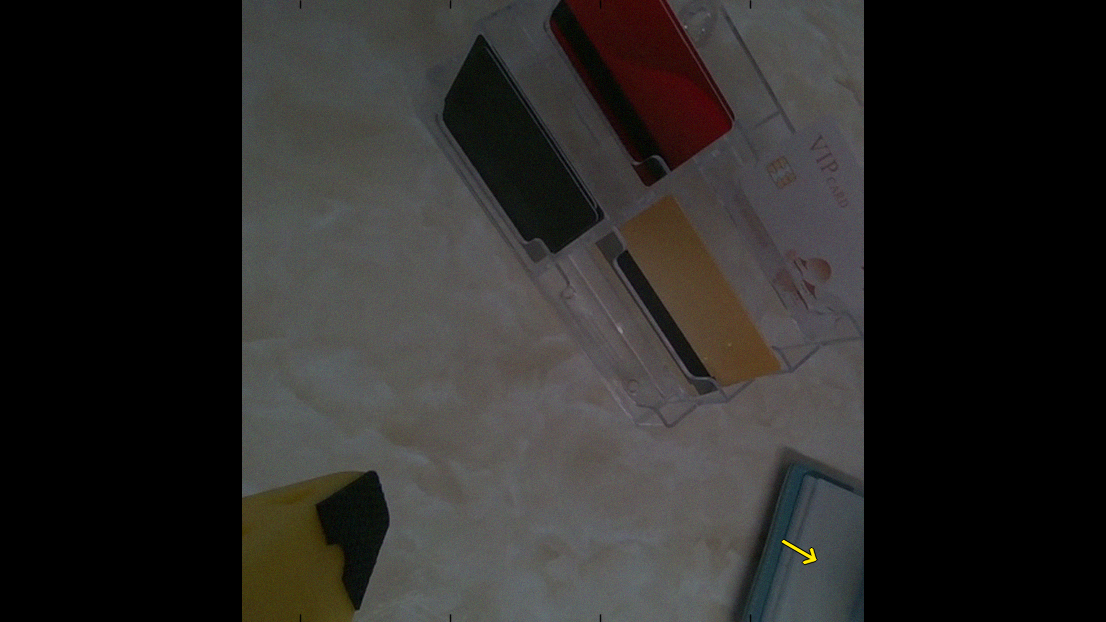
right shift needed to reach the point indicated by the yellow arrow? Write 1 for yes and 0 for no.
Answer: 1
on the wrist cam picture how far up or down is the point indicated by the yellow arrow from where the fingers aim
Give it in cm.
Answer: Around 18.8 cm down, I think.
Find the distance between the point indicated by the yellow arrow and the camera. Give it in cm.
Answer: Around 29.8 cm.
